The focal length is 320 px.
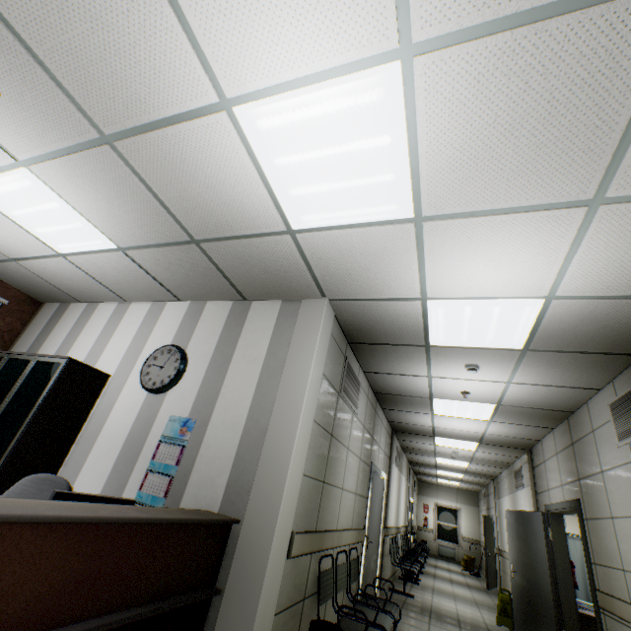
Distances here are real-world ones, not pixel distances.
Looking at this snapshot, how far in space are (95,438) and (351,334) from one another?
308 cm

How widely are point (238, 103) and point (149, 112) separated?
0.60 meters

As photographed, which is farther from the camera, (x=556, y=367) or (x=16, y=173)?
(x=556, y=367)

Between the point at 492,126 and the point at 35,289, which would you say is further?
the point at 35,289

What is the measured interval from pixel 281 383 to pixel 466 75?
8.37 feet

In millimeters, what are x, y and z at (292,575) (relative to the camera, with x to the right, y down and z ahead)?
(-197, 2205, 2678)

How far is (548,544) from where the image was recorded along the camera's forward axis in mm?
5586

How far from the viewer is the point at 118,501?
213 centimetres

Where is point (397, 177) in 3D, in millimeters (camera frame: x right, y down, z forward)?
(519, -867, 1989)

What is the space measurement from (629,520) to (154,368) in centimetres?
536

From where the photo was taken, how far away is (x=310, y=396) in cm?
293

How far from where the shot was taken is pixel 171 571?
6.29 feet

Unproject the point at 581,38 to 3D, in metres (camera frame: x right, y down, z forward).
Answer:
(1.09, -1.13, 1.29)

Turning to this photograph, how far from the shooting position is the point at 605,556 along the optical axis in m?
3.77

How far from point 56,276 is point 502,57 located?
5199 mm

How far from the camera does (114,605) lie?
1.59 m

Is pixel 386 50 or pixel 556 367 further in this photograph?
pixel 556 367

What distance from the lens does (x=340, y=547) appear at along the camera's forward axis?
13.0ft

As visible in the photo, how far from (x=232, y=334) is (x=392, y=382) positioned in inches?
111

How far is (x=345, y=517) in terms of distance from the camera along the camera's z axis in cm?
417

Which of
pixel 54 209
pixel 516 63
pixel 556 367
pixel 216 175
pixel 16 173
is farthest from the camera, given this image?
pixel 556 367

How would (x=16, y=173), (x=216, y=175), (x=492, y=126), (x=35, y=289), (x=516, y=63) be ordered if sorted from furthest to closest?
(x=35, y=289)
(x=16, y=173)
(x=216, y=175)
(x=492, y=126)
(x=516, y=63)

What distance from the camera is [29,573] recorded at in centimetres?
125
